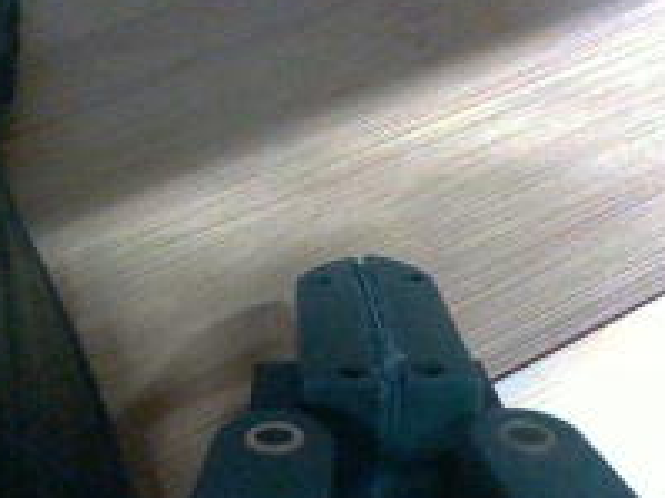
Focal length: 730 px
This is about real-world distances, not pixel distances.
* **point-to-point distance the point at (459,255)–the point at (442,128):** 0.03 m
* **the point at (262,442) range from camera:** 0.07 m
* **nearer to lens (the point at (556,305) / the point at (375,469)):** The point at (375,469)
